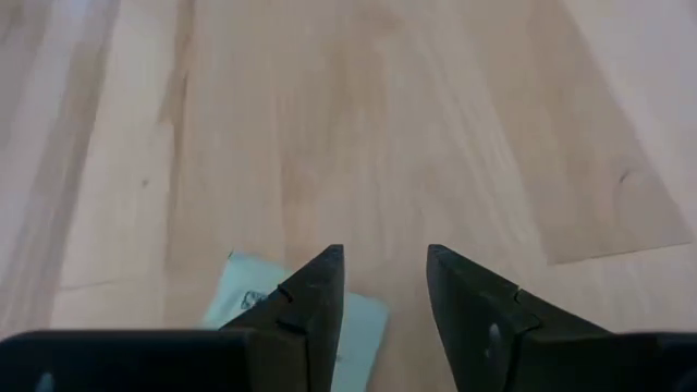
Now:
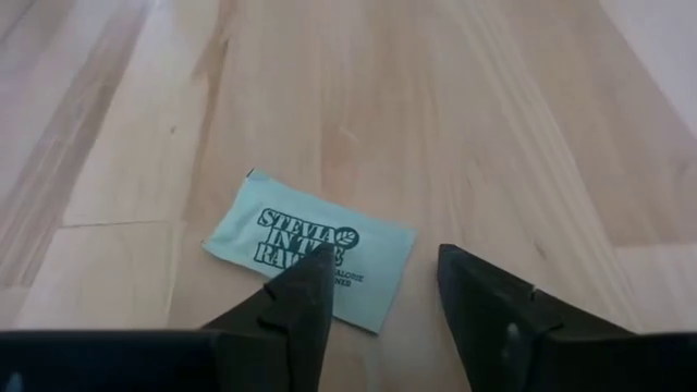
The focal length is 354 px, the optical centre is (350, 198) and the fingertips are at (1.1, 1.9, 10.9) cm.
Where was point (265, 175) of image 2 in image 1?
[244, 254]
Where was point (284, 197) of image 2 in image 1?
[260, 273]
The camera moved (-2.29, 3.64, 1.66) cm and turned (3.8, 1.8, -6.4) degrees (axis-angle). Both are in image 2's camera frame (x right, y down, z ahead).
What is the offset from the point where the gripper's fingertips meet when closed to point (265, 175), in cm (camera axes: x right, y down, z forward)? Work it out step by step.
Same point in image 1: (244, 254)
Lens distortion: small
With the camera's turn undone = (244, 254) rotated by (-3.8, -1.8, 6.4) degrees = (223, 266)
Shift in y = 266 - 175 = 91 px
Pixels from centre = 266 - 198 = 68 px
Depth = (focal length * move down - pixels from centre * move ahead) / shift = (354 * 3.64 - 68 * 1.66) / 91 = (1288.56 - 112.88) / 91 = 1175.68 / 91 = 12.9 cm
Right of the camera = (x - centre x) * depth / focal length = (265 - 350) * 12.9 / 354 = -3.1 cm
Down from the camera = (y - centre y) * depth / focal length = (175 - 198) * 12.9 / 354 = -0.8 cm
From the fingertips = (right, down, depth) - fingertips = (-3.1, -0.8, 12.9) - (1.1, 1.9, 10.9) = (-4.2, -2.7, 2.0) cm
If I closed now, would that point be between the fingertips? no
